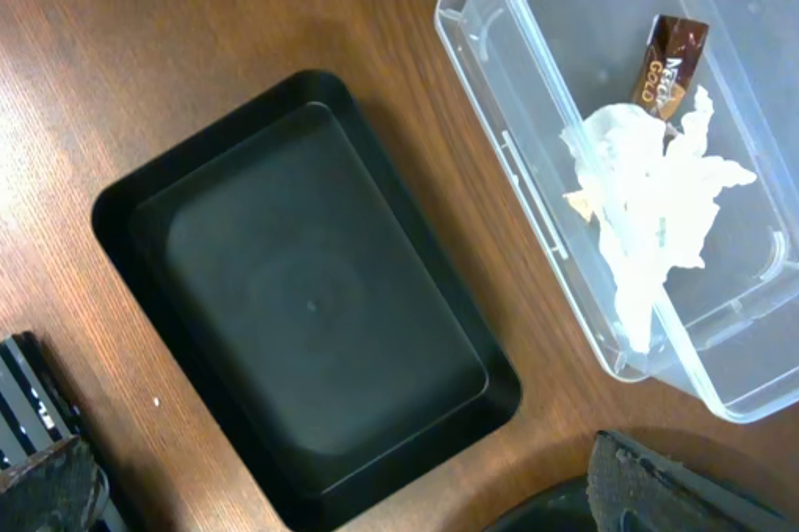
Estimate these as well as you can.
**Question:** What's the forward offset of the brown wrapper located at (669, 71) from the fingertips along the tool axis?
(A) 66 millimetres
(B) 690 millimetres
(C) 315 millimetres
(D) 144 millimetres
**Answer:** (C) 315 millimetres

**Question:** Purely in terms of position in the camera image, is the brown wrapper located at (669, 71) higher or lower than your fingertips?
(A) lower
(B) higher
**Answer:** (B) higher

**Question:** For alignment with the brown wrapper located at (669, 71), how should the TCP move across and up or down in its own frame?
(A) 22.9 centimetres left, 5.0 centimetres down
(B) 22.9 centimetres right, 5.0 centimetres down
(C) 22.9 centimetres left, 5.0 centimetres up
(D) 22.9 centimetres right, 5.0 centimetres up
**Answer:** (D) 22.9 centimetres right, 5.0 centimetres up

